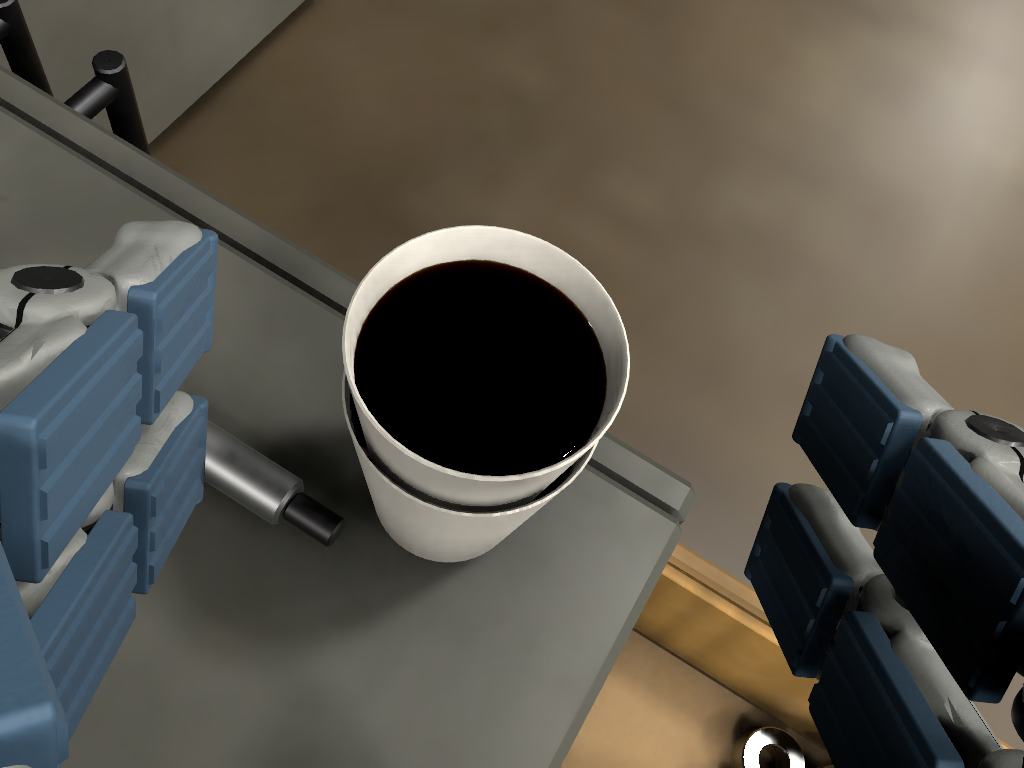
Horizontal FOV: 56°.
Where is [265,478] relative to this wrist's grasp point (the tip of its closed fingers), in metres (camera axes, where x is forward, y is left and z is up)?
(0.140, 0.073, -0.018)

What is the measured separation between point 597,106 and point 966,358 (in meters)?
0.774

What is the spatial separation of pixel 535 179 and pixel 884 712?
1.577m

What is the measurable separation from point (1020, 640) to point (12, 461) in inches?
4.08

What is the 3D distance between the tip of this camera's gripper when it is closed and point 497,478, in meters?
0.064

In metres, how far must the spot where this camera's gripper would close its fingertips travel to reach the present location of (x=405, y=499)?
0.093

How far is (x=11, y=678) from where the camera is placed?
6.1 centimetres

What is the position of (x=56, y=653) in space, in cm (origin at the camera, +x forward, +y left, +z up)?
(10.3, 4.9, -2.9)

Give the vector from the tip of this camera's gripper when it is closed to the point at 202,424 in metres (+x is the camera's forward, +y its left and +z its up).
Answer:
(0.004, 0.048, 0.004)

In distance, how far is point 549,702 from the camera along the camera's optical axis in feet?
0.949

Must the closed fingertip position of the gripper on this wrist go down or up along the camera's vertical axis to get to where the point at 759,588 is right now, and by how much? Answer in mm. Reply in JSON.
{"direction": "down", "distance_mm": 25}

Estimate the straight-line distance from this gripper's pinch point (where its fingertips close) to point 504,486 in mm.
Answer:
70

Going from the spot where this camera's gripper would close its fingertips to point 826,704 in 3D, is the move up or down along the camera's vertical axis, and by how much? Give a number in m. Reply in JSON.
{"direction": "down", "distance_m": 0.035}

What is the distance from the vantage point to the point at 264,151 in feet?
5.200

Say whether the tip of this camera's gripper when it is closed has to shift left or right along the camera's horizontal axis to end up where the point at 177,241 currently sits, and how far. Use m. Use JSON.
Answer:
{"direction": "left", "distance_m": 0.046}

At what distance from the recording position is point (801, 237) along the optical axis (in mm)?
1686

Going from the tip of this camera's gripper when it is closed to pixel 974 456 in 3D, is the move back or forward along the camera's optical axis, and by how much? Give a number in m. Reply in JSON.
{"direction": "back", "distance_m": 0.027}

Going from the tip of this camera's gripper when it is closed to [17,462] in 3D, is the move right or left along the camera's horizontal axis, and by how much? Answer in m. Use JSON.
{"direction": "left", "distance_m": 0.045}

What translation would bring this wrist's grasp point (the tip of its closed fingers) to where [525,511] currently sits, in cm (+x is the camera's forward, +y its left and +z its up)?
(9.0, -0.4, -2.1)

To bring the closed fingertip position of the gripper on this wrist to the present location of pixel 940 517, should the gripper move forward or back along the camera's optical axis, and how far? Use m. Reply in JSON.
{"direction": "back", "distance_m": 0.032}
